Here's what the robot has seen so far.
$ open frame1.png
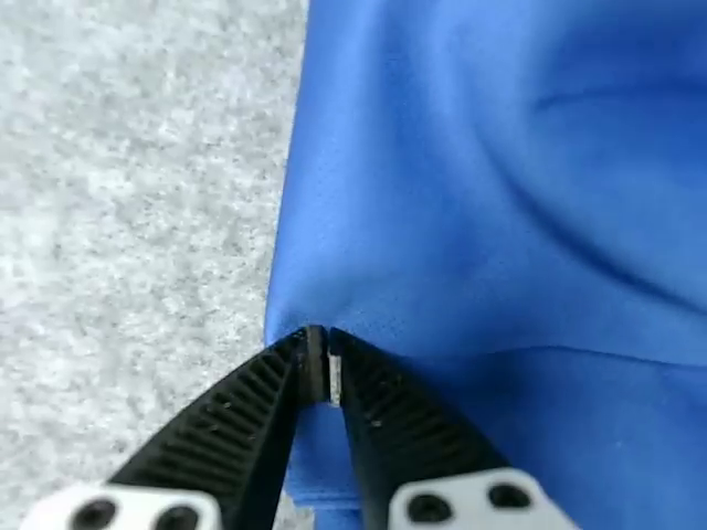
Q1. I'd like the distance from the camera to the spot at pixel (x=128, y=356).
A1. 11.4 centimeters

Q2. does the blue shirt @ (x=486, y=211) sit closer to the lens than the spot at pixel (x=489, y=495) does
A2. No

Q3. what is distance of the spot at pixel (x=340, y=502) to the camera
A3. 11.9 centimeters

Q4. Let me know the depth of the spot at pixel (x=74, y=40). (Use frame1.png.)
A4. 10.6 centimeters

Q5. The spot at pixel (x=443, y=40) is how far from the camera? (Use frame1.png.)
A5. 10.2 centimeters

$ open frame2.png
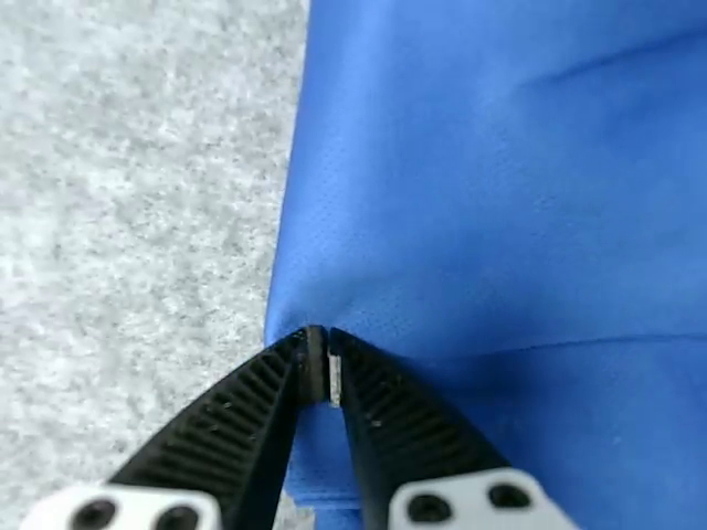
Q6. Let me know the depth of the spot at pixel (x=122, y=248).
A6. 11.3 centimeters

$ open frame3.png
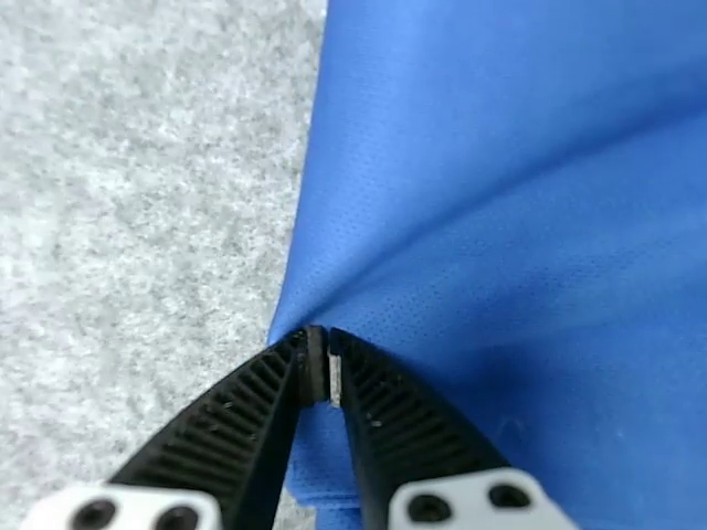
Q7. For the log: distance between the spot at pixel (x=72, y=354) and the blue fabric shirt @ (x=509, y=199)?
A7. 10.4 centimeters

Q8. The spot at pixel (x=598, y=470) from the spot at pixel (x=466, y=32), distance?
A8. 10.6 centimeters

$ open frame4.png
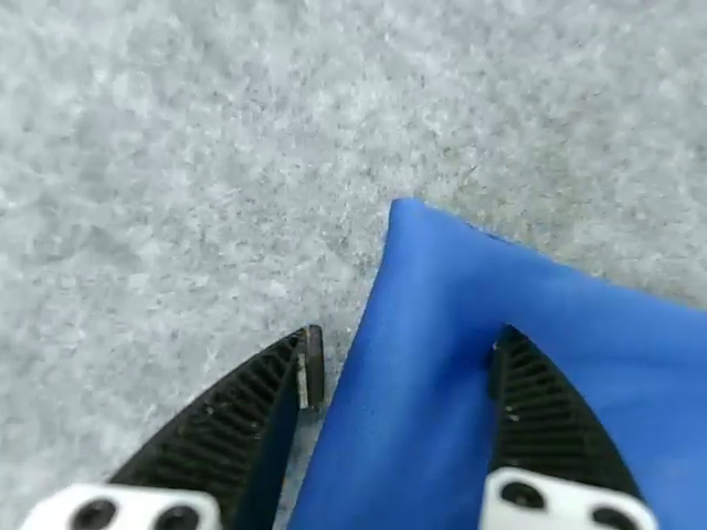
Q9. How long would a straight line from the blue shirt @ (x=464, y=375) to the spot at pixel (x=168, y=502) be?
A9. 7.7 centimeters

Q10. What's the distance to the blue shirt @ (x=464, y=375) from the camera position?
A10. 12.6 centimeters

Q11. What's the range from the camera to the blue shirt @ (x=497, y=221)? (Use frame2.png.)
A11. 11.1 centimeters

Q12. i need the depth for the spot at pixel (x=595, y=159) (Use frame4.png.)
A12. 15.7 centimeters

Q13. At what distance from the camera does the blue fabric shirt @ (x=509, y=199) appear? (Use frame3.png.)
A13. 11.1 centimeters

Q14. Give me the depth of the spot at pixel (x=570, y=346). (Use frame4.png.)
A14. 13.0 centimeters

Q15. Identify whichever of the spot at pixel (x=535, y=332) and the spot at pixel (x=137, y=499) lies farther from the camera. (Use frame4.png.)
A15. The spot at pixel (x=535, y=332)

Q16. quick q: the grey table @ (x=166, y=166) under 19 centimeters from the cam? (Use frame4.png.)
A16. Yes

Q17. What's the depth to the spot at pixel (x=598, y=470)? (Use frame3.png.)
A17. 12.2 centimeters

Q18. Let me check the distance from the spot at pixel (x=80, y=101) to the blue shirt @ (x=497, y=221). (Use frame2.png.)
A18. 9.5 centimeters

